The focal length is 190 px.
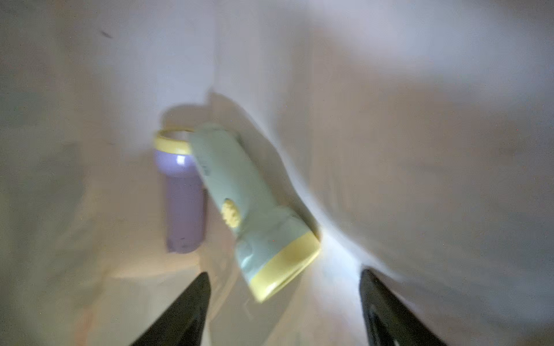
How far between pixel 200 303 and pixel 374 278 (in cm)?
7.9

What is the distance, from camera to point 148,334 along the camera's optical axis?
0.062m

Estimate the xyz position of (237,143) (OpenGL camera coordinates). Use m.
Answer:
(-0.028, 0.019, -0.137)

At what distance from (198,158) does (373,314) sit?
12.6cm

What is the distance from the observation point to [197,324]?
84 millimetres

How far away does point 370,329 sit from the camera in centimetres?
8.6

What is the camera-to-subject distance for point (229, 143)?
0.133m

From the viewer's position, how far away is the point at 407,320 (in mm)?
66

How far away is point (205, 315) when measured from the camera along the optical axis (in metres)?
0.093

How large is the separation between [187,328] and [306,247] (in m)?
0.061

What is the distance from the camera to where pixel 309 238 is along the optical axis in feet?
0.344

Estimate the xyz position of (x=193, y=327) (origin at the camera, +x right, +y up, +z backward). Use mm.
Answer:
(-36, -61, -82)

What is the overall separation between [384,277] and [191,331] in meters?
0.088

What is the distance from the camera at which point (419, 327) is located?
2.50 inches
